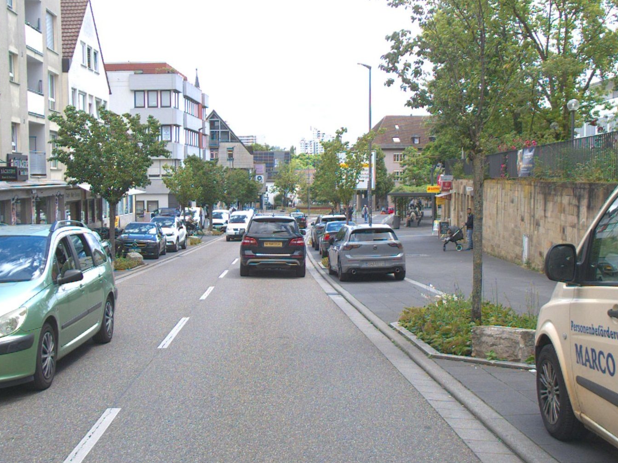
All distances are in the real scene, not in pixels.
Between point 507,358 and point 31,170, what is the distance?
28.0m

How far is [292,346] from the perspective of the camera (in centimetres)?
941

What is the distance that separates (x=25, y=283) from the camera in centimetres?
724

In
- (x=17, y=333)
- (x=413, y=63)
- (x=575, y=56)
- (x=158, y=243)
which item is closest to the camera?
(x=17, y=333)

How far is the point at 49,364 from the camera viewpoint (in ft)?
22.7

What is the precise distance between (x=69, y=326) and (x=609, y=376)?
5225mm

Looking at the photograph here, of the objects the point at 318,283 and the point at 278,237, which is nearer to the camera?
the point at 318,283

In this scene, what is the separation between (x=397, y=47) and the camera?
418 inches

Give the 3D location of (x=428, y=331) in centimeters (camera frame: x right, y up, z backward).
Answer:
(154, -124, -968)

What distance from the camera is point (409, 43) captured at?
1135cm

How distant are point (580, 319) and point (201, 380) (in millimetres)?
3714

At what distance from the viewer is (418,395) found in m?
6.78

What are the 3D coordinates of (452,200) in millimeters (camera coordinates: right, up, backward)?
(8139, 1701, -42555)

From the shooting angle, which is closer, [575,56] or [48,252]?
[48,252]

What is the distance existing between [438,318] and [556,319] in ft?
14.4

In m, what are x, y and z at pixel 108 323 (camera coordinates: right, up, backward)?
(-2.52, -1.10, -9.24)

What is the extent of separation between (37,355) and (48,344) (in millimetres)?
207

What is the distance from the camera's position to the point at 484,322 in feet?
33.3

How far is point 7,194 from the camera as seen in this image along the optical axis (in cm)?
2894

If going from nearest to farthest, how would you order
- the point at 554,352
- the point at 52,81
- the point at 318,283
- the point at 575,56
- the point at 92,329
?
the point at 554,352 → the point at 92,329 → the point at 318,283 → the point at 575,56 → the point at 52,81

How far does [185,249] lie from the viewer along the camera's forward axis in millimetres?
38423

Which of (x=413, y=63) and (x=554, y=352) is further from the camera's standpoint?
(x=413, y=63)

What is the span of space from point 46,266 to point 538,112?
94.7 feet
